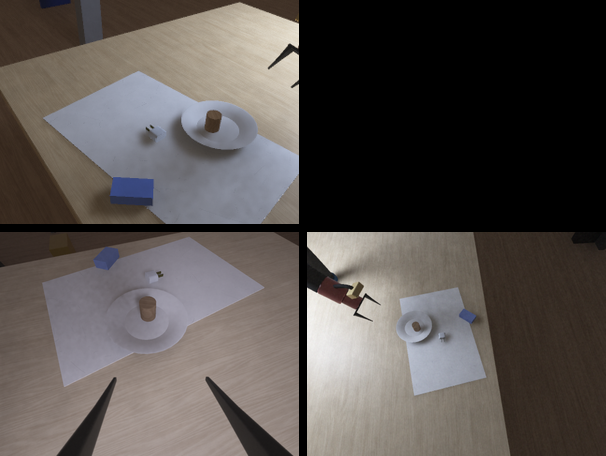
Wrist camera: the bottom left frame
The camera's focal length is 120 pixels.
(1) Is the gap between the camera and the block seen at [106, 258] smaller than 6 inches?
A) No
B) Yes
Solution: A
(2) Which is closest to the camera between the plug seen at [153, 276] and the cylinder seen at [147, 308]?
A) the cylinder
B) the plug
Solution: A
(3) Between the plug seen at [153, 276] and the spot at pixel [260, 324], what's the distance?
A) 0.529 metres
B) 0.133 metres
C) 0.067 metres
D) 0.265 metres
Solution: D
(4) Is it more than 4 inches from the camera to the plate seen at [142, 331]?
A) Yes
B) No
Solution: A
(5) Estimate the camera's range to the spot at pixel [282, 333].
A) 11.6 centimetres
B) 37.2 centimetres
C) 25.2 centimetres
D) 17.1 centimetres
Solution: C
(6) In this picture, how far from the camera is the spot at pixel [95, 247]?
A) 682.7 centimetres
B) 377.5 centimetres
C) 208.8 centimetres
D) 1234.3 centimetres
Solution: C
